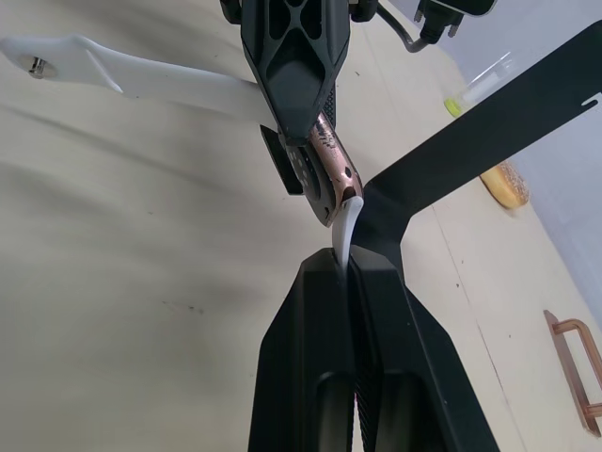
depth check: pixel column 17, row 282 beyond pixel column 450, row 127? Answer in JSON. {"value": false}
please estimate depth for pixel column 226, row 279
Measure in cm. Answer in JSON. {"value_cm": 18.3}
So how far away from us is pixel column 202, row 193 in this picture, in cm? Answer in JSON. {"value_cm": 20.0}
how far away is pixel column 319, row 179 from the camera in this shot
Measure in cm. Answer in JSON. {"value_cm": 9.3}
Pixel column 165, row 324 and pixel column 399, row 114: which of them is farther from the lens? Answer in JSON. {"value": "pixel column 399, row 114"}
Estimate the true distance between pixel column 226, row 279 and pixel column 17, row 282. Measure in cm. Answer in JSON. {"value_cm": 8.2}
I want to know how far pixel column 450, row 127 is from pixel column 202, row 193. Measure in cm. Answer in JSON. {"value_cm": 16.0}
